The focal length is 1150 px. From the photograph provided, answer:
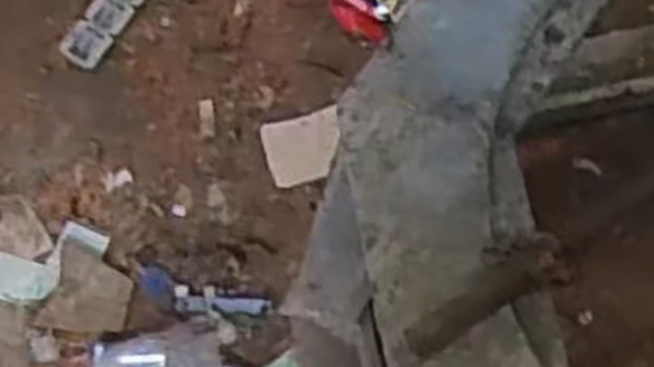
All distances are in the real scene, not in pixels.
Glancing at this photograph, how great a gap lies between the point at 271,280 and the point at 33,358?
180 millimetres

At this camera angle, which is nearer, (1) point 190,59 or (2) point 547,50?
(2) point 547,50

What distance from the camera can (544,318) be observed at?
18.26 inches

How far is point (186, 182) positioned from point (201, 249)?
0.06m

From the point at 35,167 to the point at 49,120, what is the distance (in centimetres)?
3.9

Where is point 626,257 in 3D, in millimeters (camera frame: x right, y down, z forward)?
(214, 53, 810)

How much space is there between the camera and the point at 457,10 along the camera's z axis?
1.692ft

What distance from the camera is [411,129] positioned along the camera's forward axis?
0.49 m

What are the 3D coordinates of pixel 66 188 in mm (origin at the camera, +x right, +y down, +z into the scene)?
(-199, 5, 888)

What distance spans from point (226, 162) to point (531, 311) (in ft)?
1.51

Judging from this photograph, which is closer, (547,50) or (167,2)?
(547,50)

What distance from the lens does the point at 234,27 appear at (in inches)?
36.94

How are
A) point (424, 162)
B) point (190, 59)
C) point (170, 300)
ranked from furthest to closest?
point (190, 59) → point (170, 300) → point (424, 162)

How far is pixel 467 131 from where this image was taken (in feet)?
1.62

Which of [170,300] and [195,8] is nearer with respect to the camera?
[170,300]

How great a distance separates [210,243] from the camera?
861mm

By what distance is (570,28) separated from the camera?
0.51 m

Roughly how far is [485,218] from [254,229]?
403 millimetres

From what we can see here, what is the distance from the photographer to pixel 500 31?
510 millimetres

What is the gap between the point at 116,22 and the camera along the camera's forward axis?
929mm

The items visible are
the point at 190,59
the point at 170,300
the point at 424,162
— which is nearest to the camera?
the point at 424,162

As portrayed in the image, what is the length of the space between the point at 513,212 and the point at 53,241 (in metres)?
0.48

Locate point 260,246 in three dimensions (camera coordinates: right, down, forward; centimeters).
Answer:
(-4.9, 4.7, 86.0)
